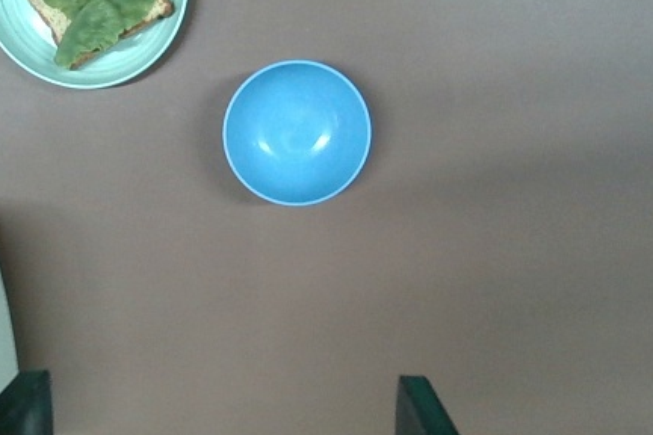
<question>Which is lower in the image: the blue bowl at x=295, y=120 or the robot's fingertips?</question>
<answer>In the image, the robot's fingertips appear lower than the blue bowl at x=295, y=120.</answer>
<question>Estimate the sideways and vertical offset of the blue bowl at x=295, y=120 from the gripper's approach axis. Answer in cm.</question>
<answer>Shift 4.3cm to the right and 9.1cm up.</answer>
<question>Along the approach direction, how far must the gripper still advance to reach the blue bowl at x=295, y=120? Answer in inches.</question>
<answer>Around 16.9in forward.</answer>
